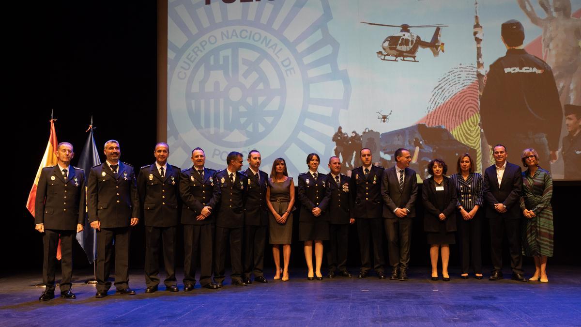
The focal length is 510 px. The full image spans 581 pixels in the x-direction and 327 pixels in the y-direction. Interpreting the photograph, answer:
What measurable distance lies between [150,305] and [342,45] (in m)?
3.93

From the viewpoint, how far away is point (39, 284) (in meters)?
5.70

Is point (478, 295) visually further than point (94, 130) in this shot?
No

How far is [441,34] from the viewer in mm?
6324

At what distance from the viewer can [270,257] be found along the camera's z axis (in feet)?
23.5

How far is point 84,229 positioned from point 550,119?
564 cm

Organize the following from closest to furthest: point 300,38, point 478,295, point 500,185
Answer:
1. point 478,295
2. point 500,185
3. point 300,38

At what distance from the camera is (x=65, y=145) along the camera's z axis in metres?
4.87

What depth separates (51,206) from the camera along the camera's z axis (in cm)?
479

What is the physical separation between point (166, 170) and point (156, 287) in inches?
45.5

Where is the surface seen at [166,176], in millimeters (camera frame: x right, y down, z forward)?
(-1244, 131, 5152)

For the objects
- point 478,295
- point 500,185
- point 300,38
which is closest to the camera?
point 478,295

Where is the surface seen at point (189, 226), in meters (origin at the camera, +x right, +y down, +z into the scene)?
(-1.04, 0.65, 5.28)

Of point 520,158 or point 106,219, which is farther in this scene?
point 520,158

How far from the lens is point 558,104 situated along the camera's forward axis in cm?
607

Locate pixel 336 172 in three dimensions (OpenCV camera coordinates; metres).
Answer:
(0.53, 0.10, 5.93)

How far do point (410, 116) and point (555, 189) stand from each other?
2.28 m

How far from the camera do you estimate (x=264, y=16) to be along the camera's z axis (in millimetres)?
6746

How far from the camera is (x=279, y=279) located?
579cm

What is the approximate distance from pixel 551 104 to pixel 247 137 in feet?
12.2

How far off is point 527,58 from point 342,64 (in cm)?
221

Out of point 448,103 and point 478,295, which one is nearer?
point 478,295

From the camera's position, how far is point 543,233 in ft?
17.7
